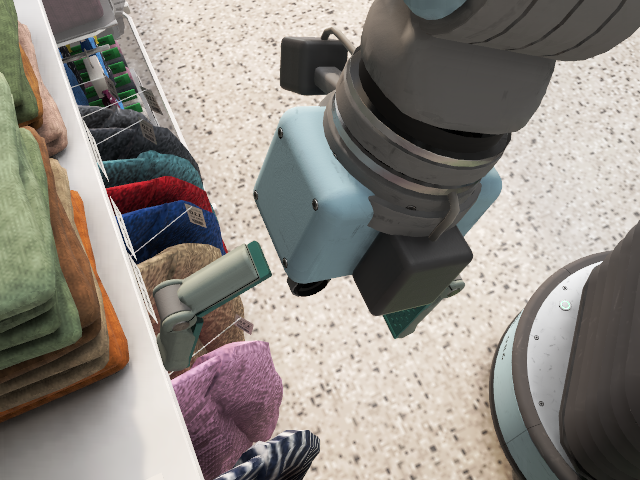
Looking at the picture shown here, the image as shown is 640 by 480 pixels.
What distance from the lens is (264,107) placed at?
5.263 feet

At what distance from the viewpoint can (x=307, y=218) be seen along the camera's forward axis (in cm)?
21.4

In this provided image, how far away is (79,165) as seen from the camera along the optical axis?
47.5cm

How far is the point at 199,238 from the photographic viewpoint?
30.11 inches

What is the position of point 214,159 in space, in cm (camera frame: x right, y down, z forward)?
(-26.6, -20.3, 152.8)

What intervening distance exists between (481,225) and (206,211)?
2.787ft

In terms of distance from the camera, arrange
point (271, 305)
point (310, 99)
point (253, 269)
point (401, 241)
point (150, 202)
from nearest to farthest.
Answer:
1. point (401, 241)
2. point (253, 269)
3. point (150, 202)
4. point (271, 305)
5. point (310, 99)

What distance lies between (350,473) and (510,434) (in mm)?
314

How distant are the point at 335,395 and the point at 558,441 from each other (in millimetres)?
447

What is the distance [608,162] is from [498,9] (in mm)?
1515

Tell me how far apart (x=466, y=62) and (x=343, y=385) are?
3.709ft

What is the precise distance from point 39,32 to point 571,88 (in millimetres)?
1428

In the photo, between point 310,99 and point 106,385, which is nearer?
point 106,385

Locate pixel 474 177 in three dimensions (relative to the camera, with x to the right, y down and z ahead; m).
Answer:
(0.052, -0.021, 0.205)

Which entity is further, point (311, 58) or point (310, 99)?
point (310, 99)

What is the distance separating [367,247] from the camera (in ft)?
0.756

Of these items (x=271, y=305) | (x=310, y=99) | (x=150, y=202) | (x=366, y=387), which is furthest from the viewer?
(x=310, y=99)

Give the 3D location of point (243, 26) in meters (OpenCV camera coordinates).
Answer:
(-0.220, -0.615, 1.747)

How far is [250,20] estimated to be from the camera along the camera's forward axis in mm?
1758

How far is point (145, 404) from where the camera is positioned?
1.267 feet

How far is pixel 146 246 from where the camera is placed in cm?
68.7

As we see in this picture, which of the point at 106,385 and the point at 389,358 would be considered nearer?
the point at 106,385

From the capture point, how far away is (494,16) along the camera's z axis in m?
0.151
